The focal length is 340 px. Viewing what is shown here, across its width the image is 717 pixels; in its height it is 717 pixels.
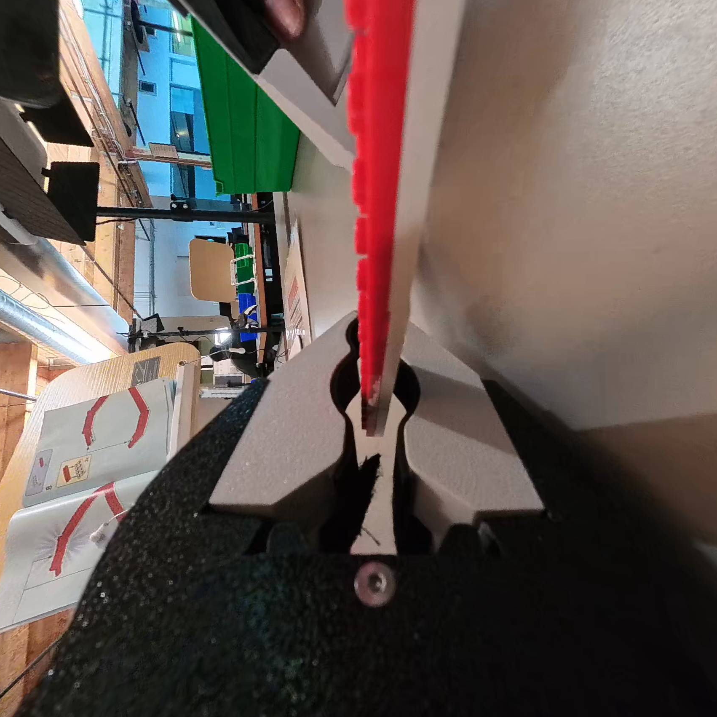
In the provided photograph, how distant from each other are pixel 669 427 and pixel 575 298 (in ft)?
0.112

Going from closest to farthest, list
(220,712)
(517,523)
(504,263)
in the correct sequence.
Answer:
(220,712), (517,523), (504,263)

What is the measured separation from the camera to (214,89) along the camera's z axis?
13.03 inches

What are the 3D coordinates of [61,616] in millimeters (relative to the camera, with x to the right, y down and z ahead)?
(-3580, 3121, 4406)

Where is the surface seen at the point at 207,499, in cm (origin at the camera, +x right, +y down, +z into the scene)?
(-2.8, 2.7, 6.7)

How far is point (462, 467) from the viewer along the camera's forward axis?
7.1 centimetres

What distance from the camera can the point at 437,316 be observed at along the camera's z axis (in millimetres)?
143

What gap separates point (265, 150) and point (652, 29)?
0.437 metres

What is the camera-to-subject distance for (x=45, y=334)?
11.222ft

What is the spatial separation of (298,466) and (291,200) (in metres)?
0.504

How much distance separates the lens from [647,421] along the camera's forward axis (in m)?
0.069

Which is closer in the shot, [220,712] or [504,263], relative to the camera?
[220,712]

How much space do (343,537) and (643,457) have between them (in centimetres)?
22.3

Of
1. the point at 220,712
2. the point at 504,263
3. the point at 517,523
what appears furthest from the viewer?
the point at 504,263

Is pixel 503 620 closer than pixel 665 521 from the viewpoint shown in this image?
Yes

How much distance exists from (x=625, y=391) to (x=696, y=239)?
32mm

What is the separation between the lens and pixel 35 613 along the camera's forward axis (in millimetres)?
357

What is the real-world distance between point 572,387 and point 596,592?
0.047 metres

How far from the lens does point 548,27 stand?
3.23 inches

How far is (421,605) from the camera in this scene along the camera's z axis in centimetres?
4.8

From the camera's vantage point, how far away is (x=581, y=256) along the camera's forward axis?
0.079m

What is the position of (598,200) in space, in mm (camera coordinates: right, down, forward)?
(55, -36, 74)

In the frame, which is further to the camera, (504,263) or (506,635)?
(504,263)
